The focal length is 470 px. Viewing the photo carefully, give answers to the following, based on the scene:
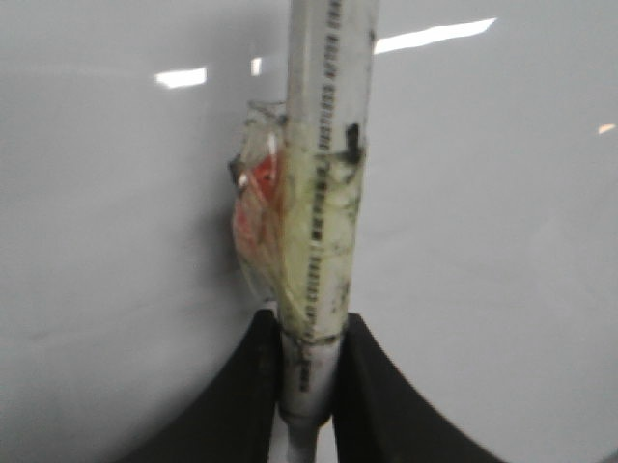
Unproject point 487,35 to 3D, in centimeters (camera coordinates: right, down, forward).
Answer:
(5.1, -5.1, 13.8)

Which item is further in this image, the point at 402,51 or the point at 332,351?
the point at 402,51

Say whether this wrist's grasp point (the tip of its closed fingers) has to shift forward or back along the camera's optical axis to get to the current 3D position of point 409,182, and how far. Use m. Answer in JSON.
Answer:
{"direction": "forward", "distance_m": 0.025}

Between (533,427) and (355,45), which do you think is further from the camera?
(533,427)

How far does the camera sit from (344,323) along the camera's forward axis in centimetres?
9.5

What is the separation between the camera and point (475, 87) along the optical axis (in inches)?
5.59

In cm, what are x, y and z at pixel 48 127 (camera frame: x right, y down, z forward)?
(-5.3, -1.7, 9.8)

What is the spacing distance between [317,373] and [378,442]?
3.0 centimetres

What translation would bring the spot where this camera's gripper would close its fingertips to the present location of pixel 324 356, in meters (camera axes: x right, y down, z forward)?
(0.003, -0.005, -0.023)

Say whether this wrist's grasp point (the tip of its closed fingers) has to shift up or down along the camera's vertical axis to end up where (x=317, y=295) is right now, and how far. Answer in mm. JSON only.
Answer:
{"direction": "up", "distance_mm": 18}

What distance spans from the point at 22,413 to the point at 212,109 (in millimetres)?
83

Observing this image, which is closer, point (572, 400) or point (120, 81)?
point (120, 81)

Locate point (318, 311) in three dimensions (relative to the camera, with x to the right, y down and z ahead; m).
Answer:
(0.002, 0.018, 0.088)

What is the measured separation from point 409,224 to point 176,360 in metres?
0.077

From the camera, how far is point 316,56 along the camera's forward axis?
0.070m

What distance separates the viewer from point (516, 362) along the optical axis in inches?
7.25

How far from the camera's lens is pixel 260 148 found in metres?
0.093

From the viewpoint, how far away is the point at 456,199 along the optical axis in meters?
0.151

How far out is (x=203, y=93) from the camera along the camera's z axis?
10.9 cm

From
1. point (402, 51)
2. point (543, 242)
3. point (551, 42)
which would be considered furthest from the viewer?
point (543, 242)

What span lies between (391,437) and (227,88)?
0.081m

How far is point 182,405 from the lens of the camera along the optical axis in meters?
0.128

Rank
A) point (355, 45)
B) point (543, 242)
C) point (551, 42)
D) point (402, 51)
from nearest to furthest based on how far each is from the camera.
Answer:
point (355, 45), point (402, 51), point (551, 42), point (543, 242)

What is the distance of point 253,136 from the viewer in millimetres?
95

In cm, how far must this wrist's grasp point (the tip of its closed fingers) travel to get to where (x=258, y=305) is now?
2.1

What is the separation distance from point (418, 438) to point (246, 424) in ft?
0.080

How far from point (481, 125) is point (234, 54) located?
0.263 feet
